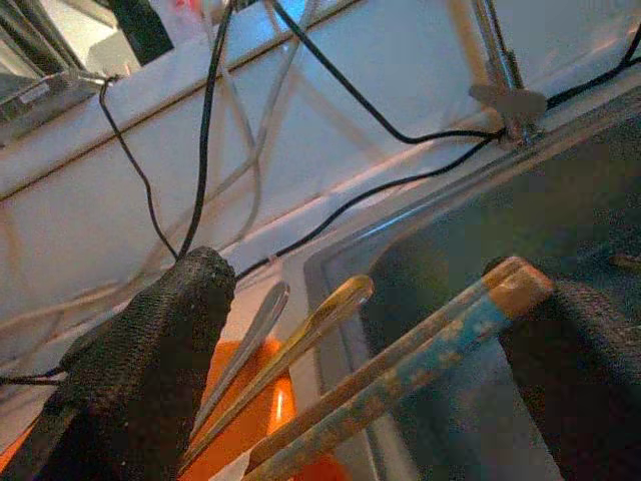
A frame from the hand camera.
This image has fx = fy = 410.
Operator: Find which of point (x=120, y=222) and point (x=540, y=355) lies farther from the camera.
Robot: My answer is point (x=120, y=222).
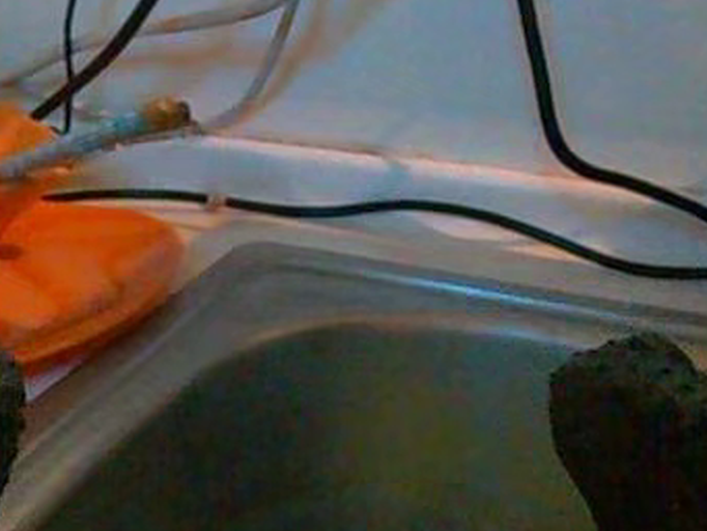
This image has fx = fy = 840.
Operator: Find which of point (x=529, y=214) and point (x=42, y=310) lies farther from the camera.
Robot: My answer is point (x=529, y=214).
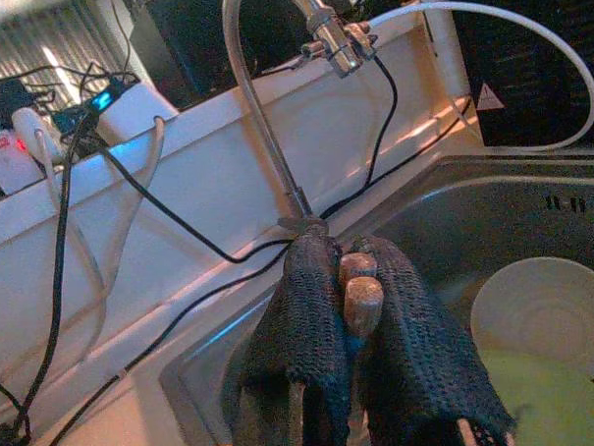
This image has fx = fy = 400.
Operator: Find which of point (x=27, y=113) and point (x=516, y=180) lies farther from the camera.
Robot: My answer is point (x=516, y=180).
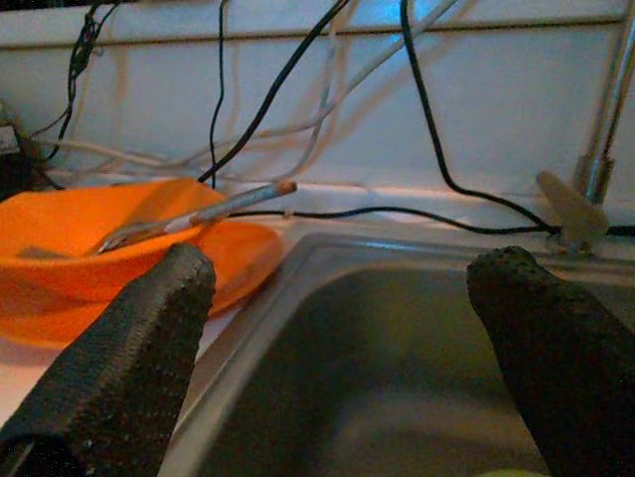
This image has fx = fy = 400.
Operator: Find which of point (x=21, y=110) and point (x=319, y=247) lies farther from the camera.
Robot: My answer is point (x=21, y=110).
